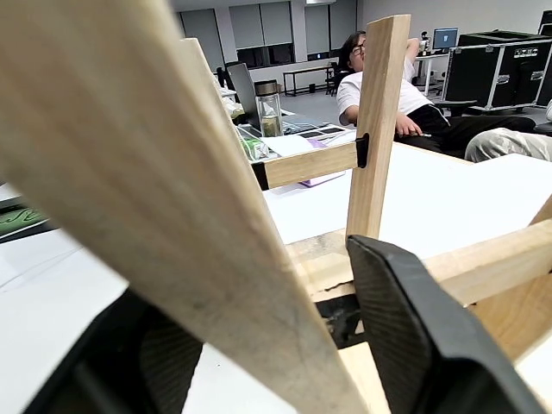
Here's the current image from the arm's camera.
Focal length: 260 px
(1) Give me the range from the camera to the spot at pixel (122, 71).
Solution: The spot at pixel (122, 71) sits about 0.039m away.
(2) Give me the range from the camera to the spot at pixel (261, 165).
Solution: The spot at pixel (261, 165) sits about 0.212m away.
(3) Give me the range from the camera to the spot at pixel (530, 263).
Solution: The spot at pixel (530, 263) sits about 0.109m away.
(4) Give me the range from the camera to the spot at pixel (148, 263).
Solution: The spot at pixel (148, 263) sits about 0.057m away.
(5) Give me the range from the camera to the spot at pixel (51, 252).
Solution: The spot at pixel (51, 252) sits about 0.408m away.
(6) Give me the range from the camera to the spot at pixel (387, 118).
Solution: The spot at pixel (387, 118) sits about 0.200m away.
